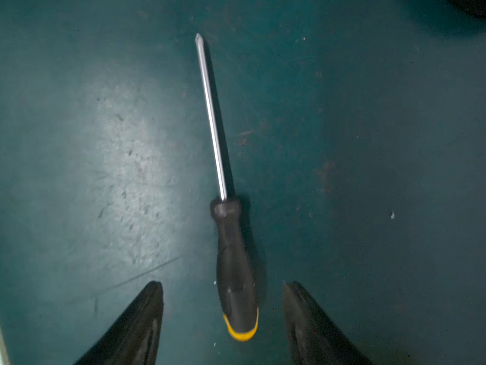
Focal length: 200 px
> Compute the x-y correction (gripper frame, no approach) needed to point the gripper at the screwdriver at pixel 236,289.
Right 1.0cm, down 3.6cm.
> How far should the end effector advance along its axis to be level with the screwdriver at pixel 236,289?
About 3.2cm.
